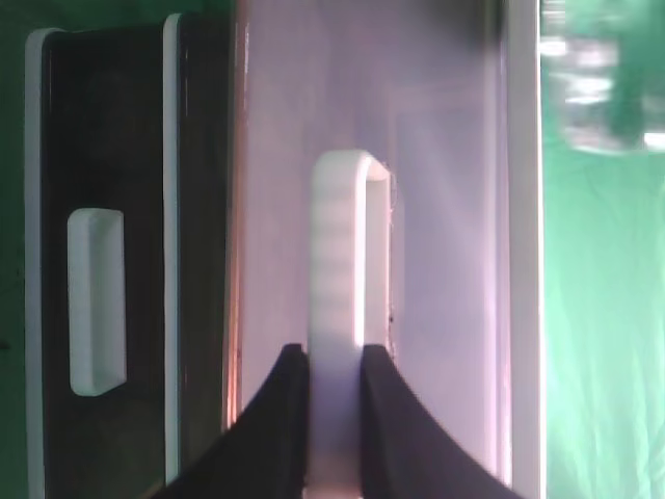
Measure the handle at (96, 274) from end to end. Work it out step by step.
Real span ≈ 9.8 cm
Edges: (95, 208), (98, 395)
Span in pixels = √((98 − 95)² + (395 − 208)²) = 187 px
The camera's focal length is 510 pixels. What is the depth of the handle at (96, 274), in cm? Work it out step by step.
Depth = focal length × real span ÷ span in pixels = 510 × 9.8 ÷ 187 = 26.7 cm
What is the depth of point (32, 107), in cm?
30.7
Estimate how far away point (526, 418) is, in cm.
24.3
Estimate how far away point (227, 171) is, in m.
0.276
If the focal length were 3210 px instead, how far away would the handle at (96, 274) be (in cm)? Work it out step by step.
Depth = focal length × real span ÷ span in pixels = 3210 × 9.8 ÷ 187 = 168.2 cm
